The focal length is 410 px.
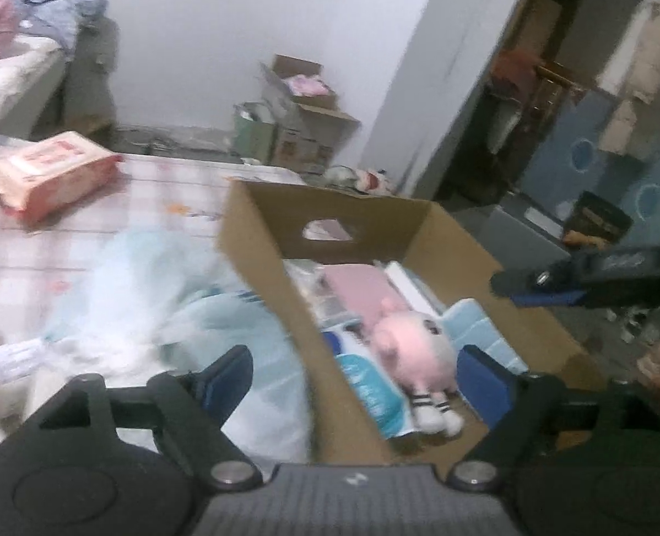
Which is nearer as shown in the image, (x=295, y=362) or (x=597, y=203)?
(x=295, y=362)

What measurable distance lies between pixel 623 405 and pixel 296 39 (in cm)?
207.5

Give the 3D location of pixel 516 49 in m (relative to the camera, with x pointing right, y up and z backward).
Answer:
(1.168, 1.390, -2.134)

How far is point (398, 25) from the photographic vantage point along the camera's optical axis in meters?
1.46

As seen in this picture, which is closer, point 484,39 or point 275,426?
point 275,426

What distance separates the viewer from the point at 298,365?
0.25m

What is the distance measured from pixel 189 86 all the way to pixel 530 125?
1966mm

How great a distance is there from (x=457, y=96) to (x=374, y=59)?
0.39m

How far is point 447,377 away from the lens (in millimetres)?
362

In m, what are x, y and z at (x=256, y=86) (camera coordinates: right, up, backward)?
(-0.376, 0.896, -1.869)

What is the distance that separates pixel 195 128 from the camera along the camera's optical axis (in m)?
1.88

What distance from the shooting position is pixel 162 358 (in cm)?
21.8

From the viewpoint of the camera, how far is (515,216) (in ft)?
4.12

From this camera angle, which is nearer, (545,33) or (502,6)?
(502,6)

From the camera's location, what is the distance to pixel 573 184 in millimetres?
2053

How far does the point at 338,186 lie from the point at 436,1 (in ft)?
2.85

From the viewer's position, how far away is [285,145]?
177.1 centimetres

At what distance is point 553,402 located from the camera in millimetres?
82

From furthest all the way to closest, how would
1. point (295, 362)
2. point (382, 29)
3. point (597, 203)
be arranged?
point (382, 29), point (597, 203), point (295, 362)

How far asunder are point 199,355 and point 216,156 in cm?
166.7

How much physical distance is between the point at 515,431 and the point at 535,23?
114.10 inches

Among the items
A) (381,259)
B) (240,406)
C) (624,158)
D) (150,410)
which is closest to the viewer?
(150,410)

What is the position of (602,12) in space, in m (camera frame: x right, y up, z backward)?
(1.694, 1.612, -1.770)
